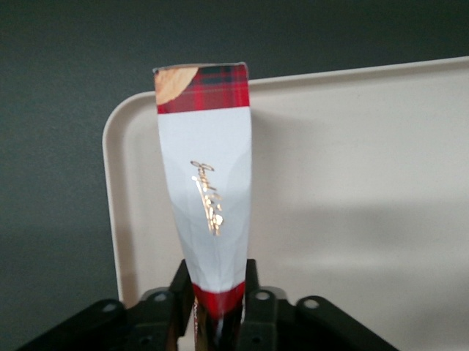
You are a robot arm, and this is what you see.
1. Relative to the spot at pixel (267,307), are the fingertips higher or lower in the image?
In the image, the fingertips appear higher than the spot at pixel (267,307).
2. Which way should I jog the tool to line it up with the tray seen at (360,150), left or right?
Going by the photo, right.
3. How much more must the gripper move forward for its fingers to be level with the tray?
That'd be 51 mm.
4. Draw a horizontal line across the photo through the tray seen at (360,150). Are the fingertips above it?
No.
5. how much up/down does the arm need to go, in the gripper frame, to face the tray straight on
Around 66 mm up, I think.
